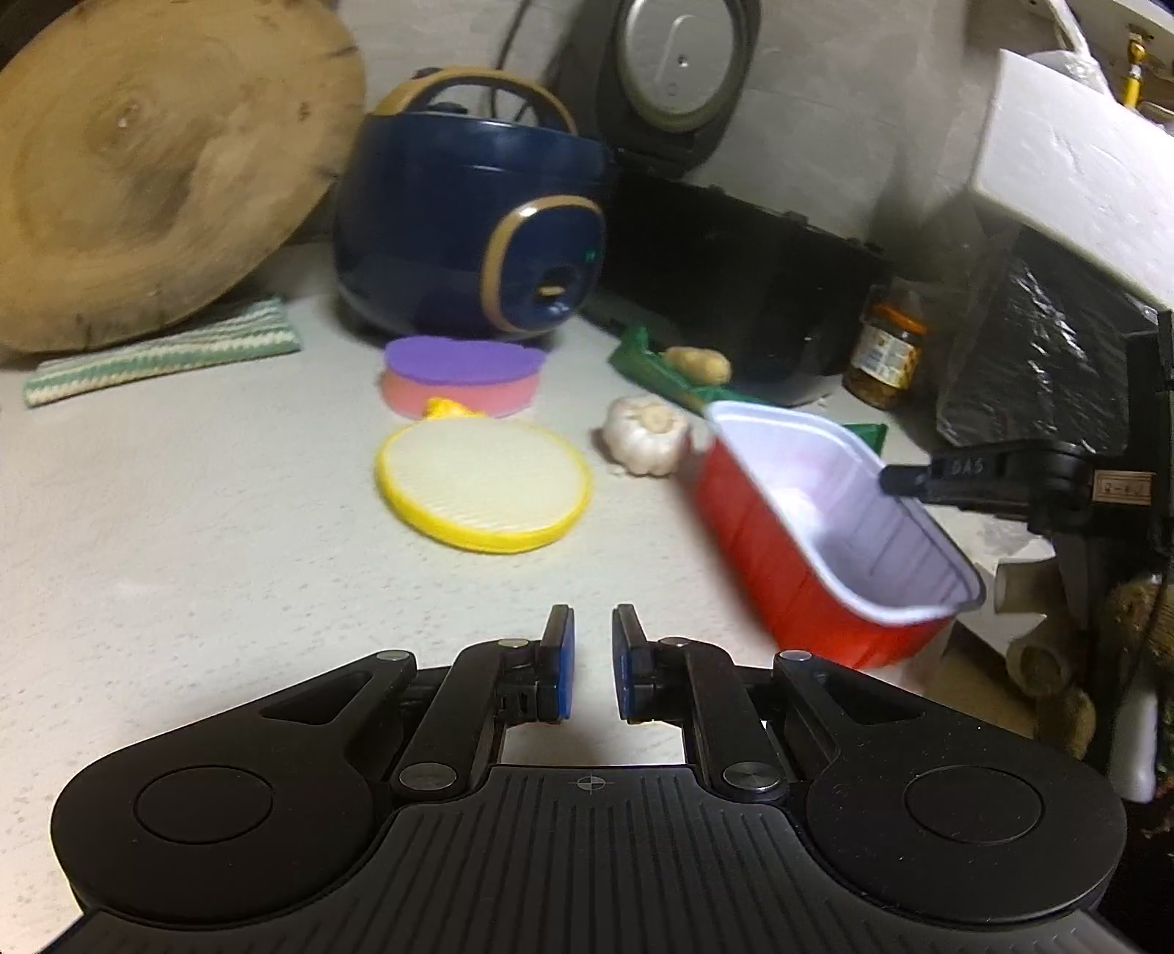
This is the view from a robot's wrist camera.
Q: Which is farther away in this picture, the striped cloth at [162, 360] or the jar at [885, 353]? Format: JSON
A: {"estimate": "jar"}
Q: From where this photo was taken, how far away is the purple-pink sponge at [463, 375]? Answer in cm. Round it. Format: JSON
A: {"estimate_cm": 33}
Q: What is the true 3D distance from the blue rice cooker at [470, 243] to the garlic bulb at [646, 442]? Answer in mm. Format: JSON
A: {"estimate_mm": 172}
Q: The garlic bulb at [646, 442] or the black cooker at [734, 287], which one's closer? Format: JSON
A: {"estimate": "garlic bulb"}
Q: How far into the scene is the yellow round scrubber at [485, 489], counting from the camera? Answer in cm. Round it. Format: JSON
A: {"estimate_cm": 26}
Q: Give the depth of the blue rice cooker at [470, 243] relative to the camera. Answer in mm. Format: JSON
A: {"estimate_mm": 327}
